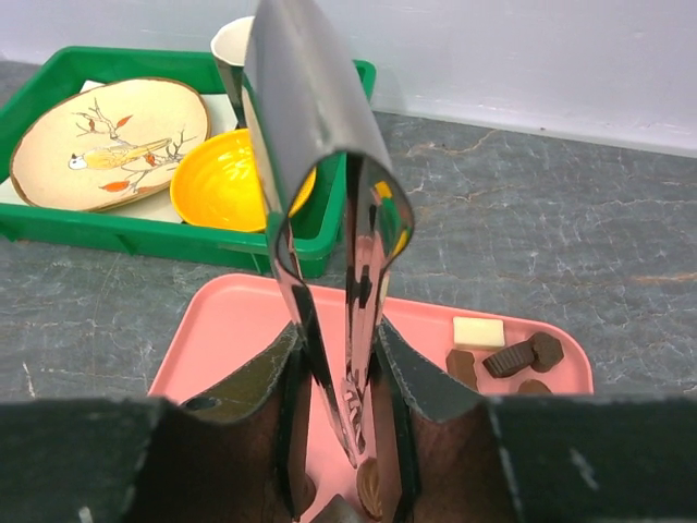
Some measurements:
the green tray at pixel (130, 231) depth along approach from the jaw tips	155 millimetres.
the green tray at pixel (130, 231) horizontal side vs hand	Left.
